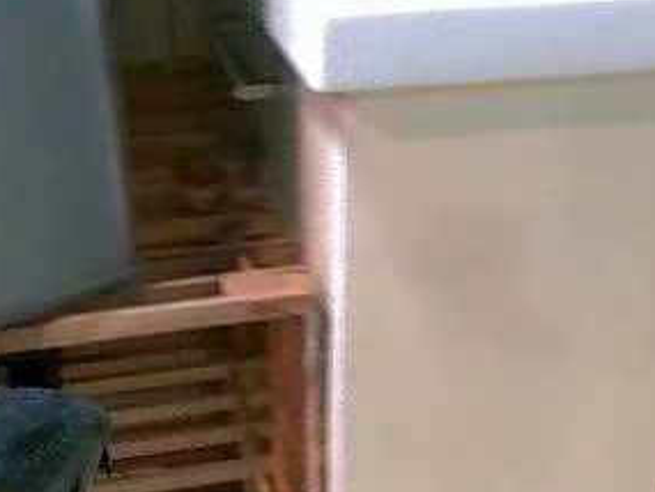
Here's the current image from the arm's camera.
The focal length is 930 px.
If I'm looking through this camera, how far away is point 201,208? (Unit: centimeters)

66.4

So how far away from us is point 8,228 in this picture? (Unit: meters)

0.457

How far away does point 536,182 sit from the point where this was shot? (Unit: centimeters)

48.6

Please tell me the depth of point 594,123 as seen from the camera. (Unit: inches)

18.8

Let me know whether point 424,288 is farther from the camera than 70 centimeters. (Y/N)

N

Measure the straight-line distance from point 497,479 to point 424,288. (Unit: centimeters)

15.8

